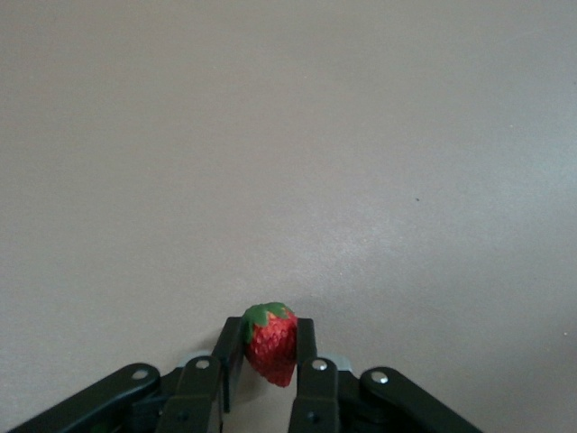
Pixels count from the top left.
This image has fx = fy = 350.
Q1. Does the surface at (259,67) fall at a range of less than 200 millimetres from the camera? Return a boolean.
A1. False

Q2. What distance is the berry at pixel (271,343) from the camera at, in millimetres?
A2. 144 millimetres

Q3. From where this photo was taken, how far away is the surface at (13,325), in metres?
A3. 0.164 metres

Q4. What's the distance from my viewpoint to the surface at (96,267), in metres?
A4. 0.181 metres

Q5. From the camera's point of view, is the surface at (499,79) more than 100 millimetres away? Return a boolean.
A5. True

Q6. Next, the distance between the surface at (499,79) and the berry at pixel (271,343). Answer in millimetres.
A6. 318 millimetres

